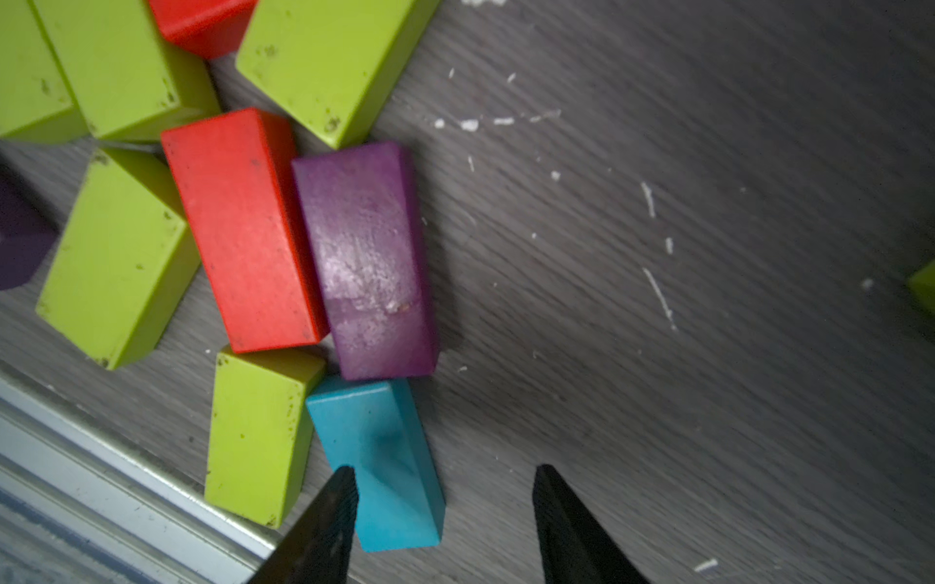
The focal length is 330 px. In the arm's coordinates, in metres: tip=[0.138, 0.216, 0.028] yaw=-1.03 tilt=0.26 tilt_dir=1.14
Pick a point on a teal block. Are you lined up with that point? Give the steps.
Teal block: at (377, 455)
Going straight down, the gripper lands at: (461, 434)
Gap right in the image: about -0.026 m
Gap up in the image: about 0.000 m
Image right, in the arm's axes = (cos(yaw), sin(yaw)) = (cos(-1.03), sin(-1.03)) = (0.515, -0.857)
Image up, in the arm's axes = (-sin(yaw), cos(yaw)) = (0.857, 0.515)
Move = gap right * image right + gap up * image up = -0.026 * (0.515, -0.857) + 0.000 * (0.857, 0.515) = (-0.013, 0.022) m
Goal = tip + move = (0.138, 0.216) + (-0.013, 0.022) = (0.125, 0.238) m
Length of the move = sqrt((-0.013)^2 + 0.022^2) = 0.026 m
Lined up (within 0.02 m)? 0.026 >= 0.02, so no
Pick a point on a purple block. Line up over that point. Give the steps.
Purple block: at (370, 263)
Going straight down, the gripper lands at: (461, 434)
Gap right in the image: about -0.023 m
Gap up in the image: about 0.058 m
Image right, in the arm's axes = (cos(yaw), sin(yaw)) = (cos(-1.03), sin(-1.03)) = (0.515, -0.857)
Image up, in the arm's axes = (-sin(yaw), cos(yaw)) = (0.857, 0.515)
Move = gap right * image right + gap up * image up = -0.023 * (0.515, -0.857) + 0.058 * (0.857, 0.515) = (0.038, 0.050) m
Goal = tip + move = (0.138, 0.216) + (0.038, 0.050) = (0.176, 0.266) m
Length of the move = sqrt(0.038^2 + 0.050^2) = 0.063 m
Lined up already (within 0.02 m)? 0.063 >= 0.02, so no
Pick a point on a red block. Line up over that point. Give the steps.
Red block: at (242, 227)
Going straight down, the gripper lands at: (461, 434)
Gap right in the image: about -0.058 m
Gap up in the image: about 0.066 m
Image right, in the arm's axes = (cos(yaw), sin(yaw)) = (cos(-1.03), sin(-1.03)) = (0.515, -0.857)
Image up, in the arm's axes = (-sin(yaw), cos(yaw)) = (0.857, 0.515)
Move = gap right * image right + gap up * image up = -0.058 * (0.515, -0.857) + 0.066 * (0.857, 0.515) = (0.027, 0.084) m
Goal = tip + move = (0.138, 0.216) + (0.027, 0.084) = (0.165, 0.300) m
Length of the move = sqrt(0.027^2 + 0.084^2) = 0.088 m
Lined up already (within 0.02 m)? 0.088 >= 0.02, so no
